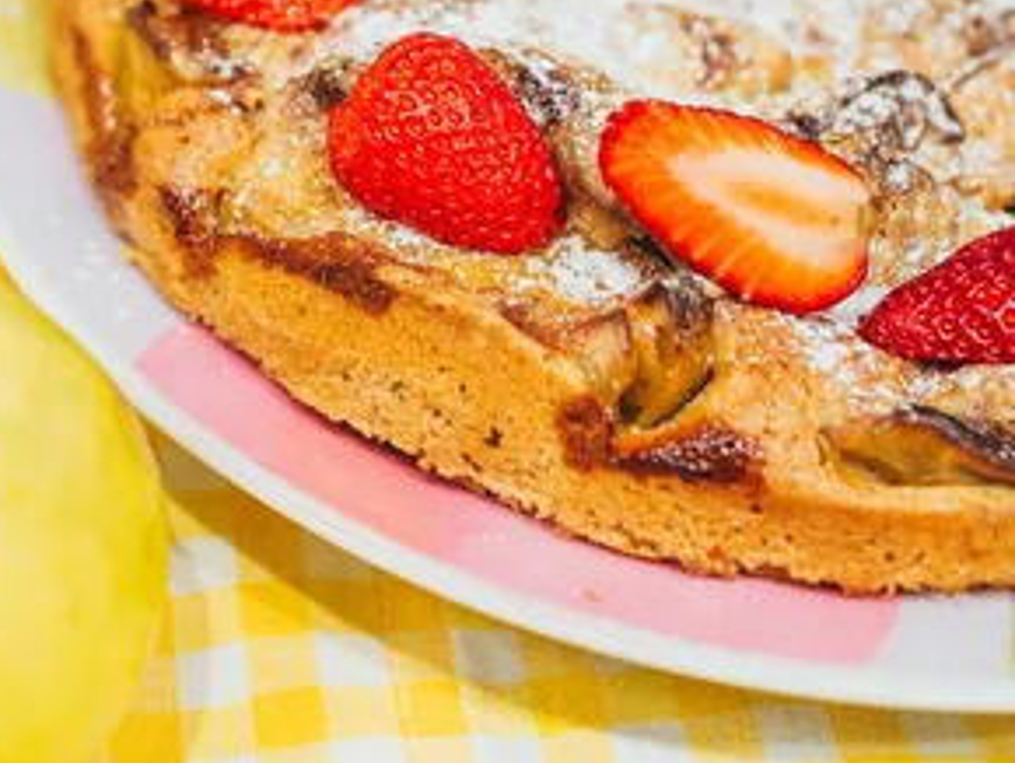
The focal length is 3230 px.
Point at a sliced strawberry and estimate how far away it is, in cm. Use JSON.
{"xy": [740, 201], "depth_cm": 43.4}
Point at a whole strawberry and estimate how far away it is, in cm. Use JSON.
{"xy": [446, 148], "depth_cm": 43.5}
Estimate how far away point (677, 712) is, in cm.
43.3
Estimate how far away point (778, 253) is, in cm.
43.4
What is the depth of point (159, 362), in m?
0.442
